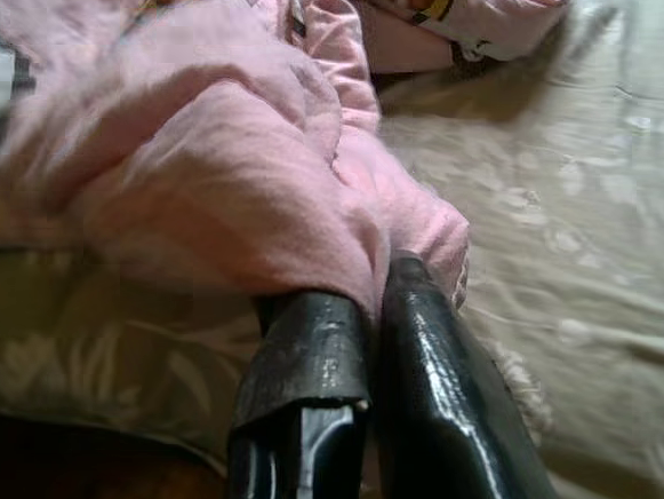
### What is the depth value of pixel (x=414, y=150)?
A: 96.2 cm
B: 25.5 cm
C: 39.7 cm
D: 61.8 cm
C

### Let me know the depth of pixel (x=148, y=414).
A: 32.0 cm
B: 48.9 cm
A

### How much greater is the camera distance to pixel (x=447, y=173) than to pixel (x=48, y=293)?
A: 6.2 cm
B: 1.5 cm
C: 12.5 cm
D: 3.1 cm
A

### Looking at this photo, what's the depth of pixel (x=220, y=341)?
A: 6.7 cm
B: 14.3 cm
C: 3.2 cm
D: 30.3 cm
D

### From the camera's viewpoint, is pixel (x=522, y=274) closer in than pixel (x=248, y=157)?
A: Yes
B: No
B

